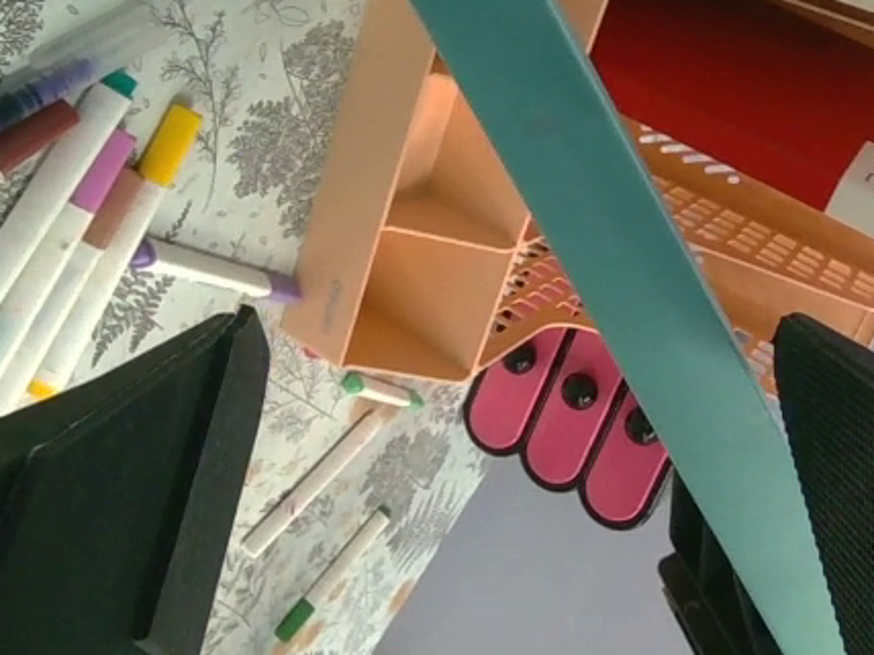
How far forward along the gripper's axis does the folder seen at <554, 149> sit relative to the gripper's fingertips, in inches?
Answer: 0.6 inches or so.
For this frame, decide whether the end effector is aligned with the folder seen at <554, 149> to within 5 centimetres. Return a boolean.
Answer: True
